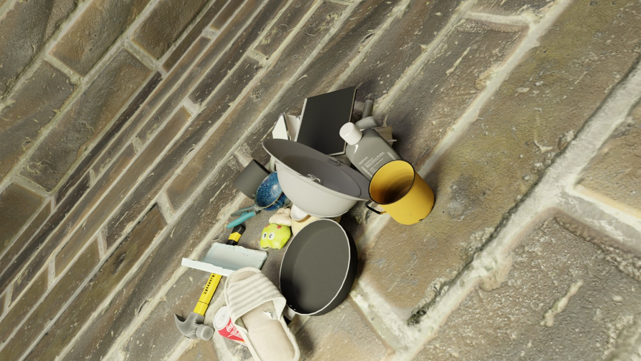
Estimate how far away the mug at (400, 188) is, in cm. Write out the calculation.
Edges: (371, 178), (434, 205)
Physical size: about 13.5 cm
Size in pixels = sqrt((434 - 371)^2 + (205 - 178)^2) = 69 px
Focal length: about 460 px
Depth = focal length * physical size / size in pixels = 460 * 13.5 / 69 = 90.0 cm
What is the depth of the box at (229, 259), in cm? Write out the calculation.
Edges: (181, 264), (267, 255)
Physical size: about 21.9 cm
Size in pixels = sqrt((267 - 181)^2 + (264 - 255)^2) = 86 px
Depth = focal length * physical size / size in pixels = 460 * 21.9 / 86 = 117.1 cm
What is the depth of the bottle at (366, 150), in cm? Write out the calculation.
Edges: (344, 124), (381, 167)
Physical size: about 11.9 cm
Size in pixels = sqrt((381 - 344)^2 + (167 - 124)^2) = 57 px
Depth = focal length * physical size / size in pixels = 460 * 11.9 / 57 = 96.0 cm
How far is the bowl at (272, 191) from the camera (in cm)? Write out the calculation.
Edges: (267, 175), (281, 207)
Physical size: about 9.1 cm
Size in pixels = sqrt((281 - 267)^2 + (207 - 175)^2) = 35 px
Depth = focal length * physical size / size in pixels = 460 * 9.1 / 35 = 119.6 cm
